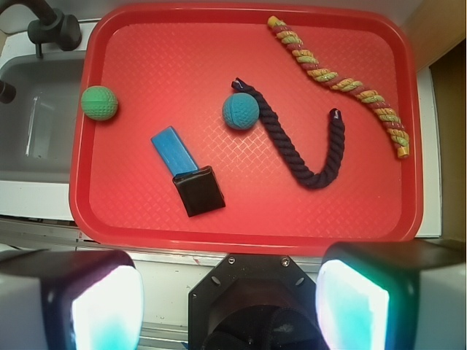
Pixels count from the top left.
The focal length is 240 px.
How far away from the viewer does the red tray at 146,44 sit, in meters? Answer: 0.315 m
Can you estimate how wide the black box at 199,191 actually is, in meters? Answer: 0.043 m
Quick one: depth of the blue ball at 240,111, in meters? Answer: 0.266 m
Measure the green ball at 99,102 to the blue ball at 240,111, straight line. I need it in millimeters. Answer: 166 mm
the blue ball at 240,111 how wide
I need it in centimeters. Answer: 4.0 cm
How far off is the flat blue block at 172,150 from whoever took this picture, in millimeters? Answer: 284 mm
